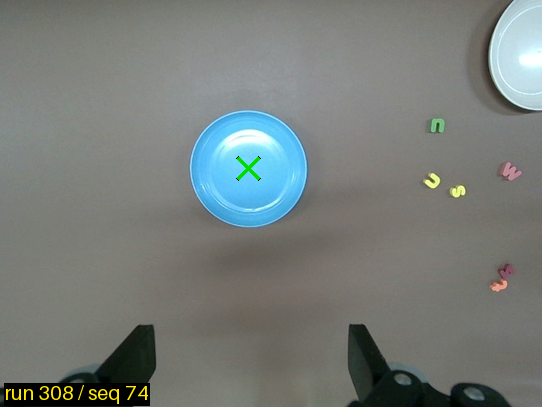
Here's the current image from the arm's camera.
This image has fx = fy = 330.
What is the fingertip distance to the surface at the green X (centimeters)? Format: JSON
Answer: {"estimate_cm": 43.1}
